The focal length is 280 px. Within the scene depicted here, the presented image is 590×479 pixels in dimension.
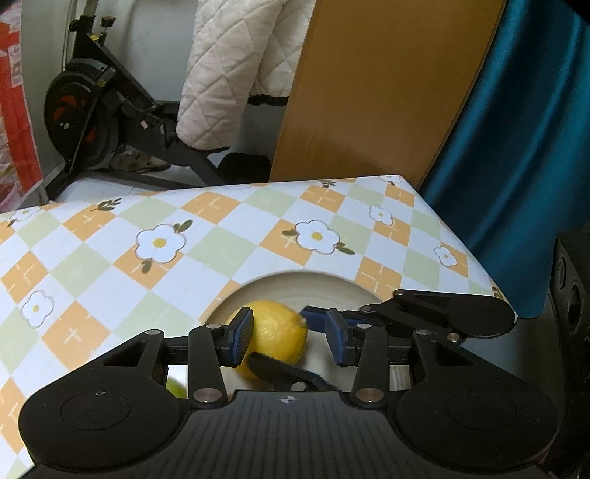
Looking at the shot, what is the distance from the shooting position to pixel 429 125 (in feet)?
1.441

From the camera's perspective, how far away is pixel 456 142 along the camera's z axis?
437mm

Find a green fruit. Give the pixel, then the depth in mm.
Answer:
[177, 387], 156 mm

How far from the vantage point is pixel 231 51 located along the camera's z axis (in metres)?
0.467

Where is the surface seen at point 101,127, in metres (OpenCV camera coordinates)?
(-0.714, -0.464, 0.794)

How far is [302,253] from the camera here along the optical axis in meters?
0.309

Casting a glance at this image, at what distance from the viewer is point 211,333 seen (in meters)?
0.103

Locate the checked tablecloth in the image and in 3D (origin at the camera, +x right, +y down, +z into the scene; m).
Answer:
(166,265), at (-0.123, 0.016, 0.258)

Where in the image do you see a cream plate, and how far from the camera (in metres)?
(295, 280), 0.251 metres

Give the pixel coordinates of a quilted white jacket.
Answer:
[236, 74]

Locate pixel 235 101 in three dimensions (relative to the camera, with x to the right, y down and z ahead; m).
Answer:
(-0.125, -0.343, 0.566)

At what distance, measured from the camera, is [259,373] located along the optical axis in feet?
0.489

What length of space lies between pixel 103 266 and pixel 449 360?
0.956ft

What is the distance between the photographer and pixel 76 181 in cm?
96.5

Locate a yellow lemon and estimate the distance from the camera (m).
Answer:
(278, 332), 0.161 m

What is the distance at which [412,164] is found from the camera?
1.667 feet

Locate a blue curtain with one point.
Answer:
(516, 129)

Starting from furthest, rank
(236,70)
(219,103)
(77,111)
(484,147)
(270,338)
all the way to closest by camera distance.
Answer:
(77,111), (219,103), (236,70), (484,147), (270,338)

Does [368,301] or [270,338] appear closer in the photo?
[270,338]

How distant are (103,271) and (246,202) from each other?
0.195m

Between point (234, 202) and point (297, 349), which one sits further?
point (234, 202)

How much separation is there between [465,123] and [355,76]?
230 mm

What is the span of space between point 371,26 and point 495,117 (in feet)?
0.930
